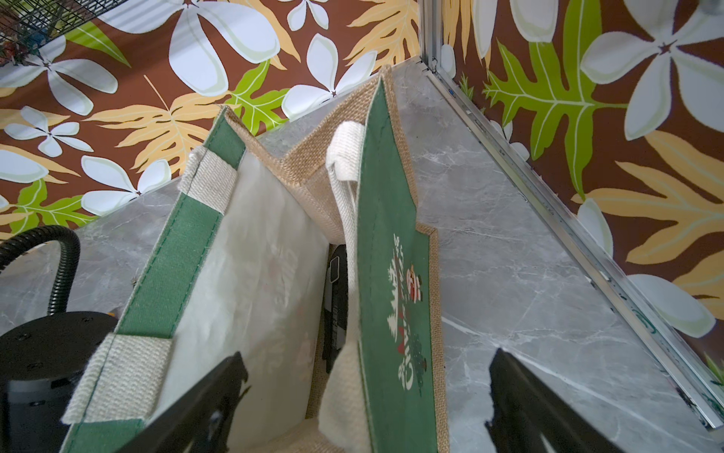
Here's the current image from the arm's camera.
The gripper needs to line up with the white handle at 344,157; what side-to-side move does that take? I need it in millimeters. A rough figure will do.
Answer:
10 millimetres left.
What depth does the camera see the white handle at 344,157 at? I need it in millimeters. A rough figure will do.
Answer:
Depth: 146 millimetres.
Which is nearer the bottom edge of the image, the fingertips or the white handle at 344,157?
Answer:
The fingertips are closer to the bottom edge than the white handle at 344,157.
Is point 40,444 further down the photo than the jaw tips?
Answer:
Yes.
